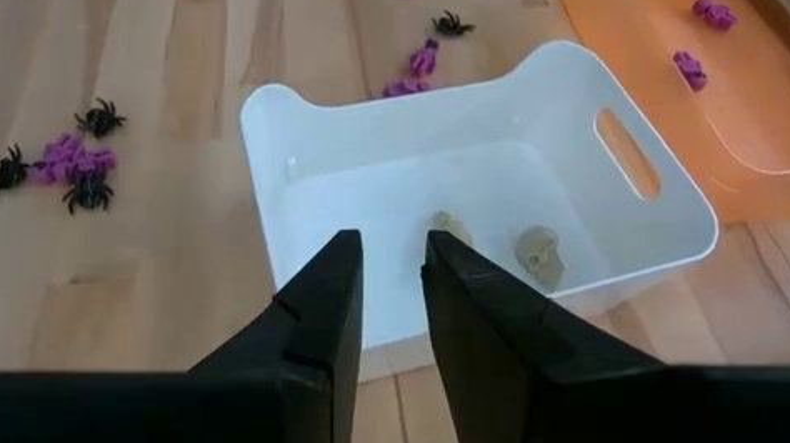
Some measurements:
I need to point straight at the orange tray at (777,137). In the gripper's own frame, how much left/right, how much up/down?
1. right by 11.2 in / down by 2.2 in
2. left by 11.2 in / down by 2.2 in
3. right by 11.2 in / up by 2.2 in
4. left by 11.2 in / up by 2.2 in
1.
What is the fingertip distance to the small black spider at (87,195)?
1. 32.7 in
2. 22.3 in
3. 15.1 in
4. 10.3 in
4.
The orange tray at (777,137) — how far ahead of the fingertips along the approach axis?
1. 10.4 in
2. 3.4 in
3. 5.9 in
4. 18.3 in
1.
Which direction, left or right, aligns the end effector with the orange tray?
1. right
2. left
1.
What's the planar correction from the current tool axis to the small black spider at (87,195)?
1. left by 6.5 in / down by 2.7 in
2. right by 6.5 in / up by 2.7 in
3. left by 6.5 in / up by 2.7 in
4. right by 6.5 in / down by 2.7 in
1.
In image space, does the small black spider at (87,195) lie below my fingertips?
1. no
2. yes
1.
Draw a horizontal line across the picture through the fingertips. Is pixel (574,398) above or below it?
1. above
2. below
2.
